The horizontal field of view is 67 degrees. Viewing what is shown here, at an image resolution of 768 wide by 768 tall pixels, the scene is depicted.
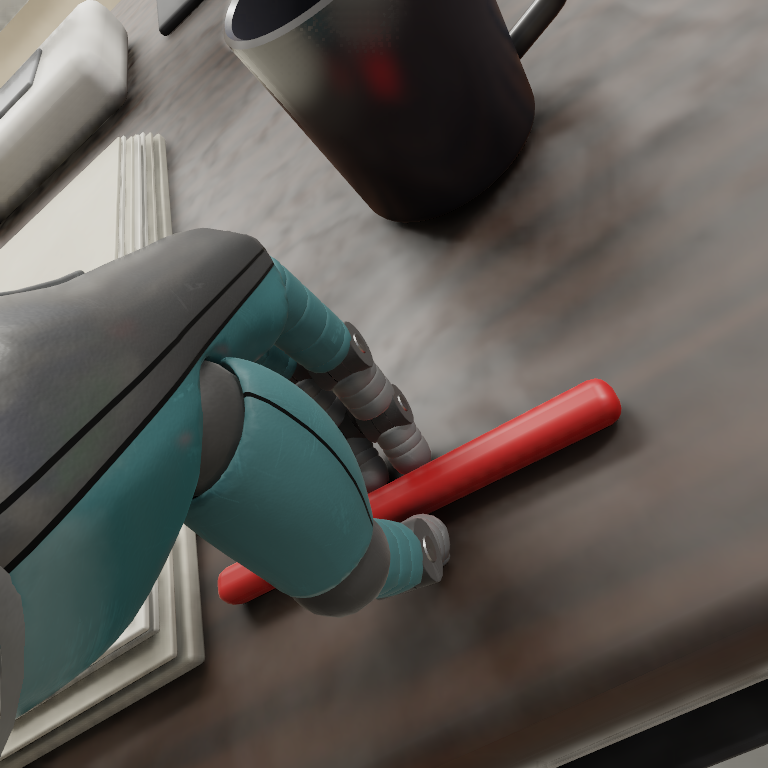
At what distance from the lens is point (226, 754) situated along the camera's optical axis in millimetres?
187

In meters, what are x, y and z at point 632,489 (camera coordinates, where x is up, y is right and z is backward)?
(-0.028, 0.067, -0.156)

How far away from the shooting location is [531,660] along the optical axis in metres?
0.151

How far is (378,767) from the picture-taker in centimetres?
16.0

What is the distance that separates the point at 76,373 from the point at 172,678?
18.4 centimetres

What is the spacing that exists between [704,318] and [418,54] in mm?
122

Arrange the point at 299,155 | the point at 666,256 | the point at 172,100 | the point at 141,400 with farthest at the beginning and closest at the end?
the point at 172,100 → the point at 299,155 → the point at 666,256 → the point at 141,400

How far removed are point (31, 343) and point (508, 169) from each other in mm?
213

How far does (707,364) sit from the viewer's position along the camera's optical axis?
0.160 meters

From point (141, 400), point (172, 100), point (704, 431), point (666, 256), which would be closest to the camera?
point (141, 400)

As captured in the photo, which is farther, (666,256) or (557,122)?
(557,122)

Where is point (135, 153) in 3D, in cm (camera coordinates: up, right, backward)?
(17.1, -18.4, -43.2)

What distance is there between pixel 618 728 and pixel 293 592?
0.314 ft

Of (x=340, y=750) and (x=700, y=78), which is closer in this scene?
(x=340, y=750)

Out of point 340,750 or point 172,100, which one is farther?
point 172,100

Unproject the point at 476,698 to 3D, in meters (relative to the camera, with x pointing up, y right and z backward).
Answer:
(-0.083, 0.024, -0.154)

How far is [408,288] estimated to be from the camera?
0.786 ft

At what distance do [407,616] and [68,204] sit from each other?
41.0 centimetres

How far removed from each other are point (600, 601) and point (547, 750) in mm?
40

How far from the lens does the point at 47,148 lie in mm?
586

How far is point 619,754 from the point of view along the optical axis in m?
0.165

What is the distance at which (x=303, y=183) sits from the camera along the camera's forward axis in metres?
0.324

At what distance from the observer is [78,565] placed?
0.196ft
